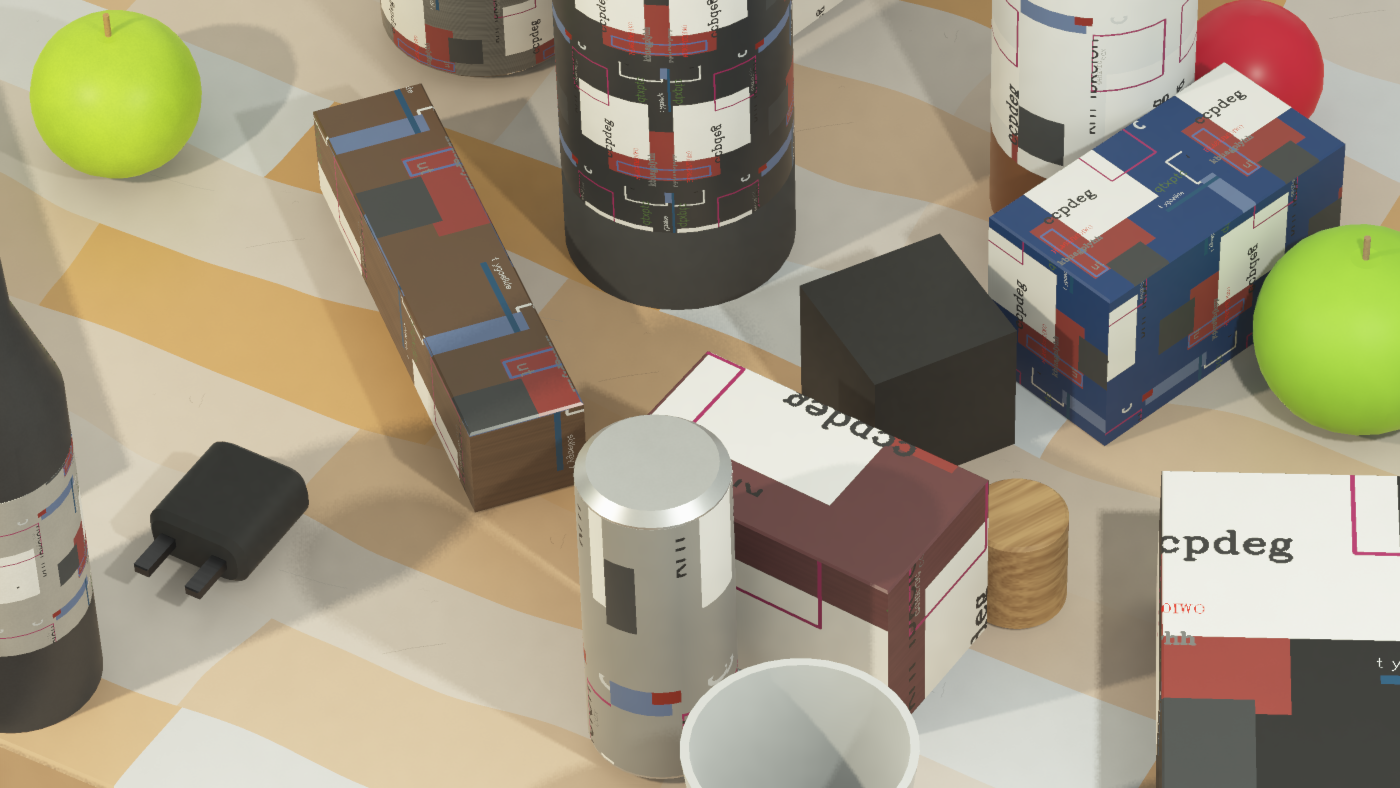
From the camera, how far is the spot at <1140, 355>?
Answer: about 2.16 metres
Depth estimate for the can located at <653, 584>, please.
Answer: about 1.99 metres
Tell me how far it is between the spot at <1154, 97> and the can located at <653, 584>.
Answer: about 0.32 metres
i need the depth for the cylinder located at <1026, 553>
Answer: about 2.08 metres
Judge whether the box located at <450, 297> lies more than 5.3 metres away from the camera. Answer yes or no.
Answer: no
